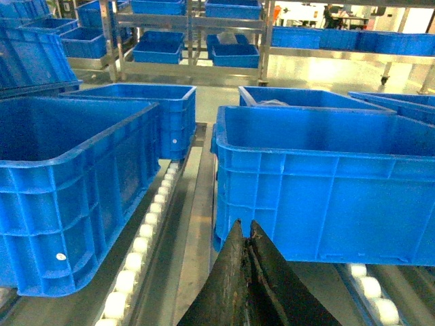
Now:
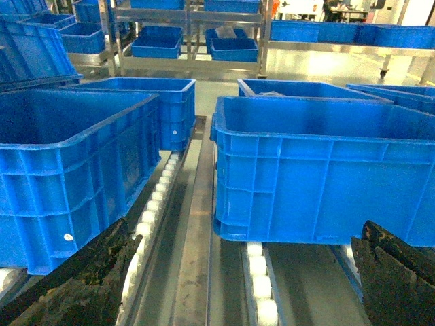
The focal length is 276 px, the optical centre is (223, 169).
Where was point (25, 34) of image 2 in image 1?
[25, 41]
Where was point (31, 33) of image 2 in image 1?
[31, 39]
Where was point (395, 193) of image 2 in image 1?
[403, 211]
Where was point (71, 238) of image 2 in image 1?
[64, 258]
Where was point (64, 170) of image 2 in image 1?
[57, 188]
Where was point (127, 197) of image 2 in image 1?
[124, 210]
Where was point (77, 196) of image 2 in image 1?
[71, 214]
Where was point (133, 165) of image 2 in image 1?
[131, 176]
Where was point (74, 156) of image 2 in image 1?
[68, 172]
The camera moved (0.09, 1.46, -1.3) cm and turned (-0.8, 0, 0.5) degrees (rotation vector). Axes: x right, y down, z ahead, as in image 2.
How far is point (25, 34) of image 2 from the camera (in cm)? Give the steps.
In image 1: (25, 41)
Lens distortion: small
With the camera's turn undone = (25, 41) rotated by (0.8, 0, -0.5) degrees = (23, 38)
Disparity in y = 38 − 34 = 4 px, too small to triangulate
Estimated depth ≈ 80.4 cm
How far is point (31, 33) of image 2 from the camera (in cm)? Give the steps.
In image 1: (31, 39)
Lens distortion: small
With the camera's turn undone = (31, 39) rotated by (0.8, 0, -0.5) degrees = (29, 36)
Disparity in y = 36 − 33 = 3 px, too small to triangulate
Estimated depth ≈ 83.1 cm
